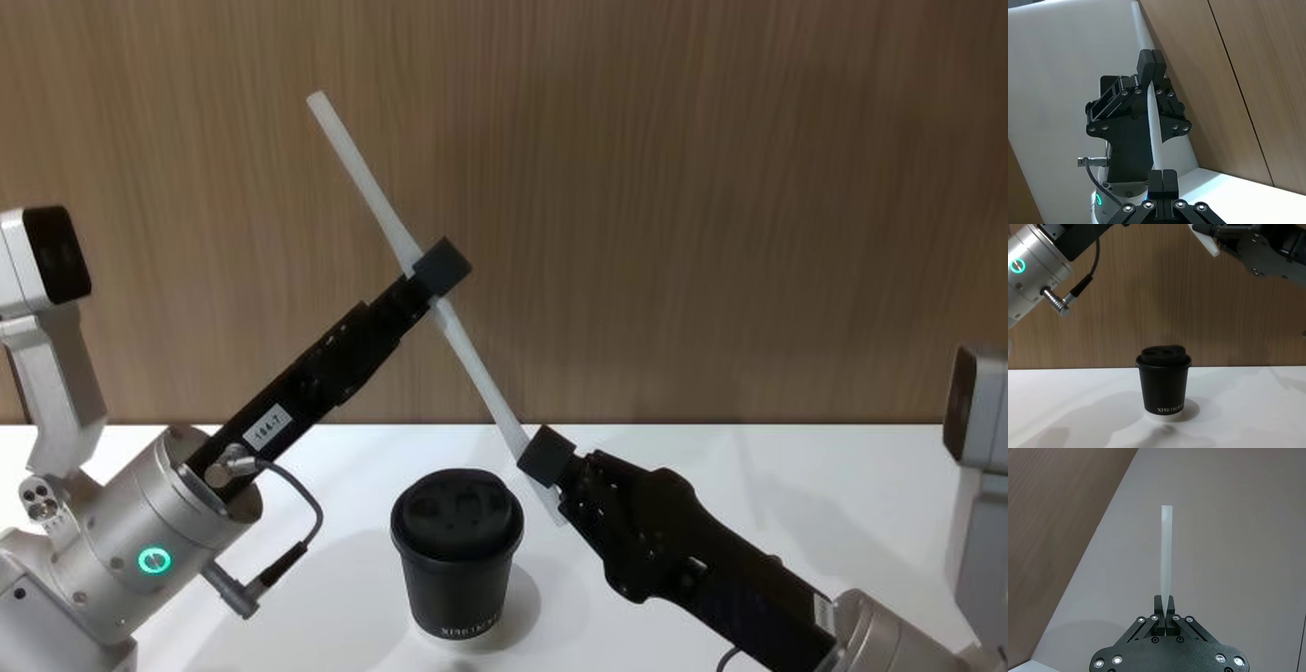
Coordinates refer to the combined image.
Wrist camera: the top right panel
Q1. Estimate the camera's range to the straw near (1155,147). Measure in inches. Reply in plain English.
A1. The depth is 7.2 inches.

Q2. What's the distance between the spot at pixel (1192,130) and the spot at pixel (1192,63)? Measure in inches. Reply in plain English.
A2. Approximately 10.1 inches.

Q3. How far into the scene is the spot at pixel (1023,141), counting from the camera? Measure in inches. Reply in plain English.
A3. Estimated at 31.2 inches.

Q4. camera to the spot at pixel (1281,155) distance pls
Measure in inches. Reply in plain English.
A4. 25.3 inches or so.

Q5. what is distance between the straw near (1155,147) and the spot at pixel (1234,74)
Measure in inches. Reply in plain English.
A5. It comes to 21.0 inches.

Q6. Which is further off, the spot at pixel (1192,130) or the spot at pixel (1234,74)? Reply in plain English.
A6. The spot at pixel (1192,130) is deeper.

Q7. How far is it from the spot at pixel (1221,87) over to the spot at pixel (1275,66)? Measure in inches. Reply in plain English.
A7. The distance is about 7.3 inches.

